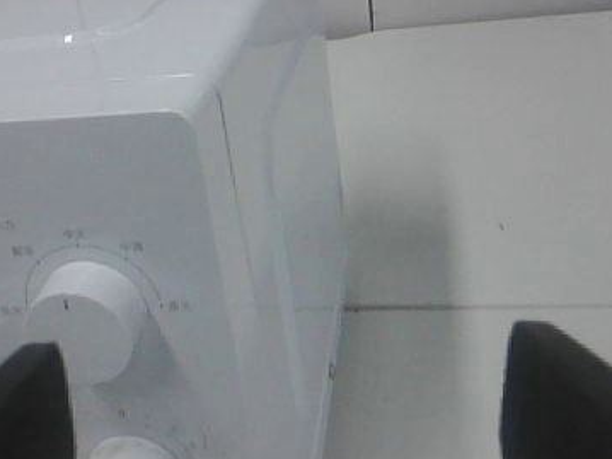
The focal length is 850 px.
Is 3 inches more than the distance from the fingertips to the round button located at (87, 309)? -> no
